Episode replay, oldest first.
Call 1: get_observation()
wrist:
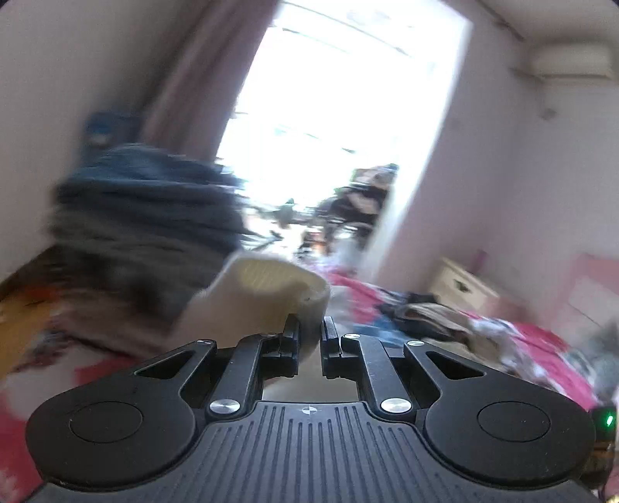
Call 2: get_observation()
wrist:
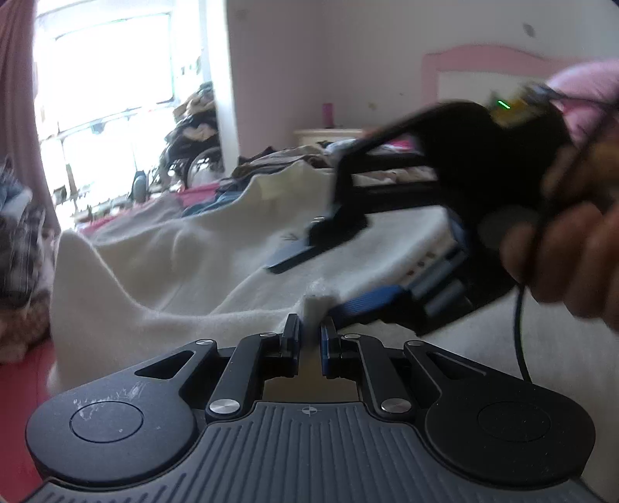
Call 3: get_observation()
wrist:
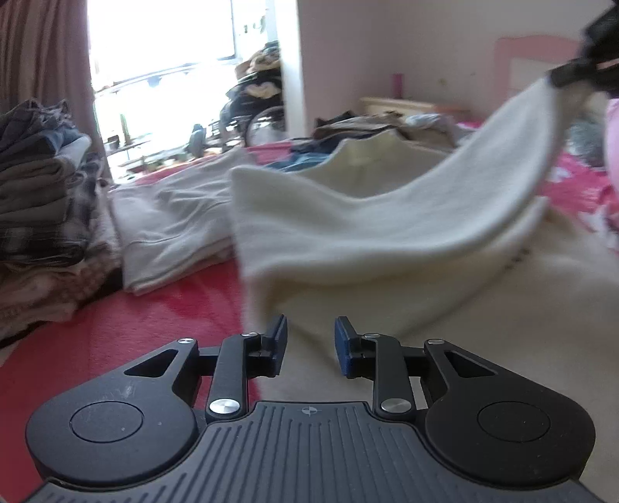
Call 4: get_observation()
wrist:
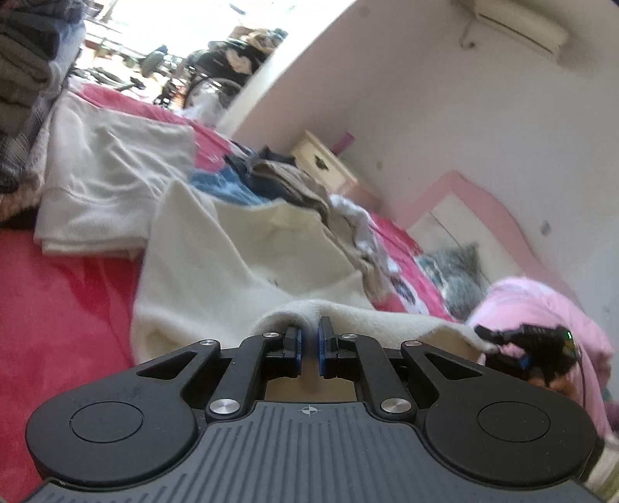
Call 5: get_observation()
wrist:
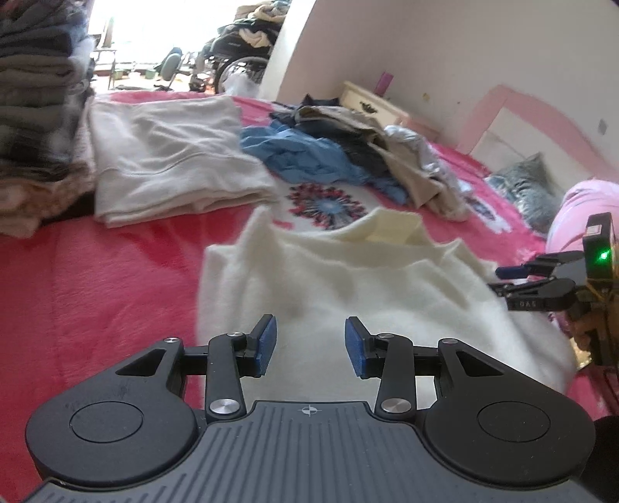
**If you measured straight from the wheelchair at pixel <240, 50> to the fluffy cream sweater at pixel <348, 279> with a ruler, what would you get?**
2028 millimeters

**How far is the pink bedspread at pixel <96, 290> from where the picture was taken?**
183 millimeters

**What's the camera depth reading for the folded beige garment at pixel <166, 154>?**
321 millimeters

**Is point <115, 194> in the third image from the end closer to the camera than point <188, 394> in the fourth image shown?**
nope

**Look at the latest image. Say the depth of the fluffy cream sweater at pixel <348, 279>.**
276 millimeters

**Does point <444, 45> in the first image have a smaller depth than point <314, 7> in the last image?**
nope

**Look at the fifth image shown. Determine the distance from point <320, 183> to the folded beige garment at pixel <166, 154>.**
247 millimeters

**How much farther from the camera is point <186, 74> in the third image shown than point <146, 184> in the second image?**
435 millimeters

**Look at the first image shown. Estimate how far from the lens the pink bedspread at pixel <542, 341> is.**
1001 millimeters

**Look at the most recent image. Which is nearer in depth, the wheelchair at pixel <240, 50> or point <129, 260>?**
point <129, 260>

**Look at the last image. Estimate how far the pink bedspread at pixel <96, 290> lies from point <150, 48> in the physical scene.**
3072 millimeters

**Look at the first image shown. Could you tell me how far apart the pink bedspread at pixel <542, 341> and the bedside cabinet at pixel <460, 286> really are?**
654 millimeters

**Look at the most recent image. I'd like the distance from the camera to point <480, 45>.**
1181 millimeters

